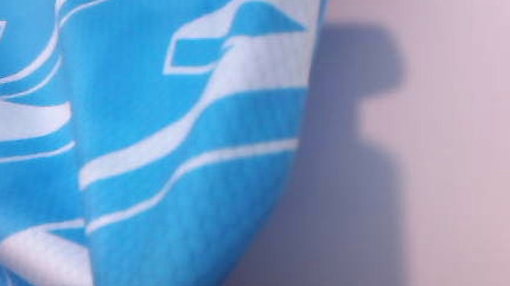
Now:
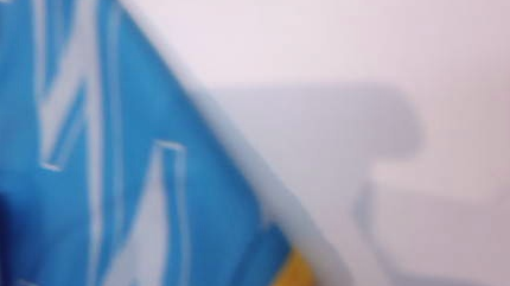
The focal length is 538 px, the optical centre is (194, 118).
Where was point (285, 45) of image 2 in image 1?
out of view
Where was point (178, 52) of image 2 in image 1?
out of view
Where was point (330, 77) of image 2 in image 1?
out of view
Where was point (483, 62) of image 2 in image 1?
out of view
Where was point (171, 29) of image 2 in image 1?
out of view
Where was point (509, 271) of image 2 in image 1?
out of view
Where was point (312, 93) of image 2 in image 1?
out of view
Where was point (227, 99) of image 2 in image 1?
out of view
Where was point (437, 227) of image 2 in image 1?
out of view
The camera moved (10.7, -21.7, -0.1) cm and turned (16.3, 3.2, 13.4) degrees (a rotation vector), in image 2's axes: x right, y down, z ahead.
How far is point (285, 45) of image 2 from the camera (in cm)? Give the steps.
Match in image 1: out of view, so can't triangulate
Depth by eye ~ 19.9 cm
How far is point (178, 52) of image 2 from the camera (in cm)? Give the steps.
Match in image 1: out of view, so can't triangulate
Depth by eye ~ 22.1 cm
